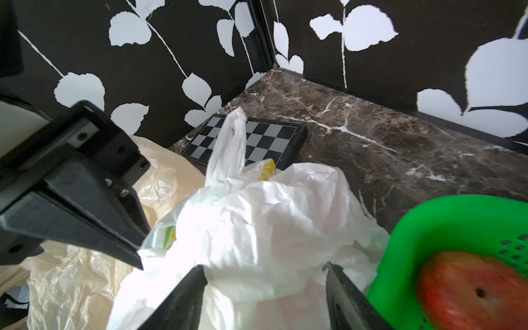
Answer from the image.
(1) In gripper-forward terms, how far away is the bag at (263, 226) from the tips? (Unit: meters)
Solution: 0.014
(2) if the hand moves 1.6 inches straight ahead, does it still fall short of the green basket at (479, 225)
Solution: Yep.
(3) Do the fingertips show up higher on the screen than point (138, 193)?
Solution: Nope.
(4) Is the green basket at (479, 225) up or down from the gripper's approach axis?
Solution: down
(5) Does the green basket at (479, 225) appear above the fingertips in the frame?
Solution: Yep.
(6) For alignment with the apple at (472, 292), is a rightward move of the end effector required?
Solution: Yep.
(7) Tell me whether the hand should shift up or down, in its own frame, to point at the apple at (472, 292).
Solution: down
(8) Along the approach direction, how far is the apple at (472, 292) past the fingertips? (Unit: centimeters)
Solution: 2.6
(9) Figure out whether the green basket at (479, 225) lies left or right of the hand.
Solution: right
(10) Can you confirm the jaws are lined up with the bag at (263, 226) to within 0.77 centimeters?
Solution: Nope.
